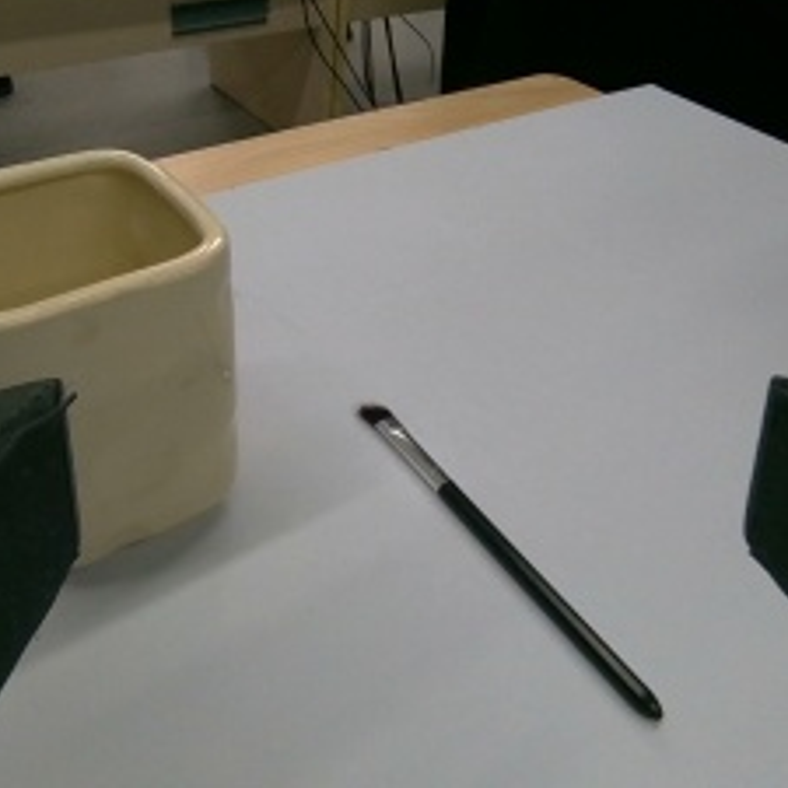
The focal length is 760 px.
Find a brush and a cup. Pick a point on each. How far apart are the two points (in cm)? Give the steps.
Brush: at (509, 562), depth ≈ 25.9 cm
Cup: at (71, 330), depth ≈ 19.0 cm
Gap in the image plane ≈ 14.7 cm
Depth gap = 25.9 − 19.0 = 6.9 cm
Straight-line distance = √(gap in the image plane² + depth gap²) = √(14.7² + 6.9²) = 16.2 cm
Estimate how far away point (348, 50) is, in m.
1.751
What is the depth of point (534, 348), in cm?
35.6
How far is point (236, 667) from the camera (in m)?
0.228
